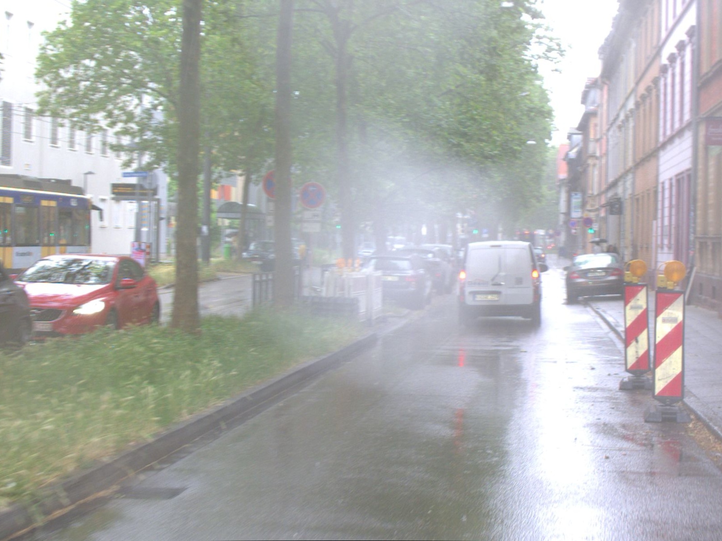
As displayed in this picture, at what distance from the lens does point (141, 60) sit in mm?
53056

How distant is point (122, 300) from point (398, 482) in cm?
1253

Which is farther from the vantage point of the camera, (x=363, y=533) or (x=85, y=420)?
(x=85, y=420)

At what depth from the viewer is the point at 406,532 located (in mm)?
8775

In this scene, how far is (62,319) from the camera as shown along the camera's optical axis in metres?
21.8

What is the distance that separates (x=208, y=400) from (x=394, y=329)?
17.4 metres

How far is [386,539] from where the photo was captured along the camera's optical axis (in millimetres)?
8554

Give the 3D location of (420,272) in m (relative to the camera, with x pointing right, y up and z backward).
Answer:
(1.50, -0.04, -38.84)

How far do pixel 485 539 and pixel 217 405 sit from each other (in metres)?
5.98

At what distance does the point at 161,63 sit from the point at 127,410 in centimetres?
4227

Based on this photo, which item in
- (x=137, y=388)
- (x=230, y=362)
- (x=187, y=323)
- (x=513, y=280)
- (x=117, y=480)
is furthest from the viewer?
(x=513, y=280)

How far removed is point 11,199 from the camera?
147ft

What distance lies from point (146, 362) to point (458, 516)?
6.45 meters

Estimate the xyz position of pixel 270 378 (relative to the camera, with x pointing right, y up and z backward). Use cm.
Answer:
(-98, -116, -1676)

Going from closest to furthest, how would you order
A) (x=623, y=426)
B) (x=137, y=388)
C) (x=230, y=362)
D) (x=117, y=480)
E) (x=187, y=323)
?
(x=117, y=480) → (x=137, y=388) → (x=623, y=426) → (x=230, y=362) → (x=187, y=323)

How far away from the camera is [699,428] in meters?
14.4

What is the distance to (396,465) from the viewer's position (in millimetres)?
11470

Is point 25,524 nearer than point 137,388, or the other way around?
point 25,524

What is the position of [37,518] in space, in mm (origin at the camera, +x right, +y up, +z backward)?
(-1785, -1361, -8515)

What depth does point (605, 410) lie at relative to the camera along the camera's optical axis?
16.1 meters

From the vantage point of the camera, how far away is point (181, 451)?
1203 centimetres

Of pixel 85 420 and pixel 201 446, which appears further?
pixel 201 446

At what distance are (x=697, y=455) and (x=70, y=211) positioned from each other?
135 ft
